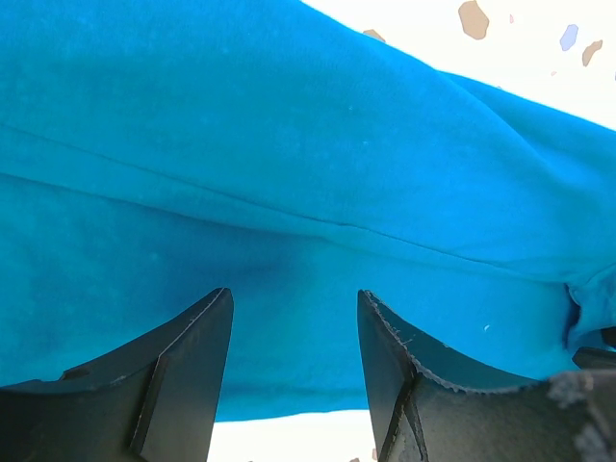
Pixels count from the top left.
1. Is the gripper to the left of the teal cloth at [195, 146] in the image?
No.
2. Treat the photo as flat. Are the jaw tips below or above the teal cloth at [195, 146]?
Below.
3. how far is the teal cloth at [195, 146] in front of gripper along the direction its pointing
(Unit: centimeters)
Roughly 4.2 centimeters.
